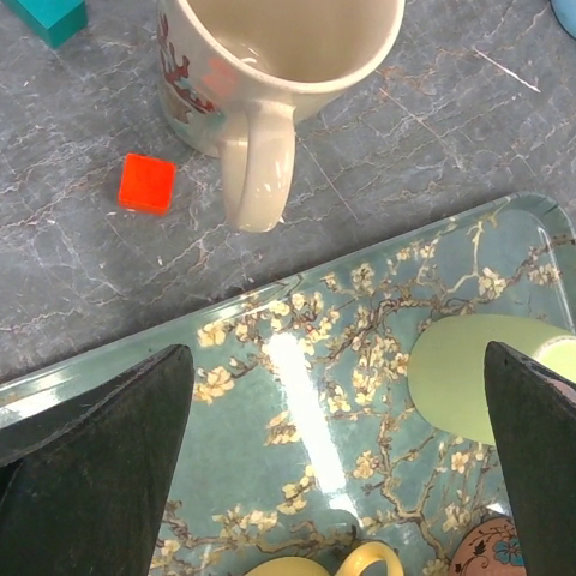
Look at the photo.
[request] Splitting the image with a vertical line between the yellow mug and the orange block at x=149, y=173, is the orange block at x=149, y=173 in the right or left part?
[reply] Left.
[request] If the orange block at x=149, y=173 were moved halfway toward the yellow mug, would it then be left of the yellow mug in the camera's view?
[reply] Yes.
